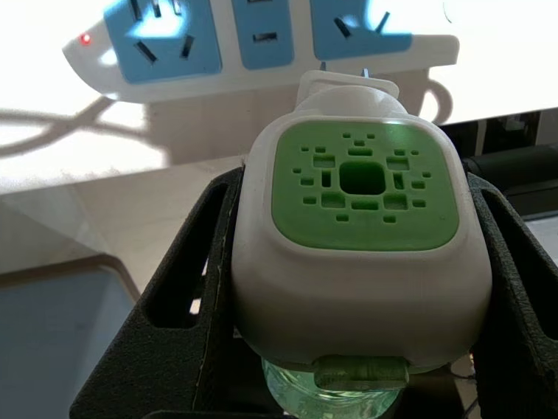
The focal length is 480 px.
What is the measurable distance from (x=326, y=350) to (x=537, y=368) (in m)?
0.033

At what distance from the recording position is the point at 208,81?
171mm

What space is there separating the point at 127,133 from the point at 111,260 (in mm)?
1237

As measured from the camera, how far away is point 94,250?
1.369 m

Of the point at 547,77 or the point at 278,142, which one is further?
the point at 547,77

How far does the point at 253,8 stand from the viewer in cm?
15.7

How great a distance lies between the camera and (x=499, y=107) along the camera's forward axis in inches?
8.75

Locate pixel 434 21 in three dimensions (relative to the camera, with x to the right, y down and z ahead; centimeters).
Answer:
(5.6, -6.8, 16.8)

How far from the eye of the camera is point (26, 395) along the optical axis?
111.6 cm

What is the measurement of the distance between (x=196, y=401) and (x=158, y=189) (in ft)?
3.945

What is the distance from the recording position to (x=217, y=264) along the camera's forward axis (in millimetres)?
88

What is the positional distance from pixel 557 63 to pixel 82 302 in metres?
1.273

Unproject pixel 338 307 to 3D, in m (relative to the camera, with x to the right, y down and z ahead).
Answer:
(0.010, 0.016, 0.078)

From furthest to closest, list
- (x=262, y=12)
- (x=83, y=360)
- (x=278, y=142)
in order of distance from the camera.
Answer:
1. (x=83, y=360)
2. (x=262, y=12)
3. (x=278, y=142)

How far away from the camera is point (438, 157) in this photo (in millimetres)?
93

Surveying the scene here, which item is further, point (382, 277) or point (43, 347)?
point (43, 347)

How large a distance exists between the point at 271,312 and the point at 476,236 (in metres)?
0.038

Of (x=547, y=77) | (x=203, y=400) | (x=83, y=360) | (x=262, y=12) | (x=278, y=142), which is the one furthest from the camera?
(x=83, y=360)

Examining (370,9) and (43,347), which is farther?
(43,347)

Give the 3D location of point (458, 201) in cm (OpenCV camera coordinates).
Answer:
(3.3, -0.2, 8.6)

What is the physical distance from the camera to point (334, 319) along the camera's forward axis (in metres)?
0.079

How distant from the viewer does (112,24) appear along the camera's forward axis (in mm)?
159
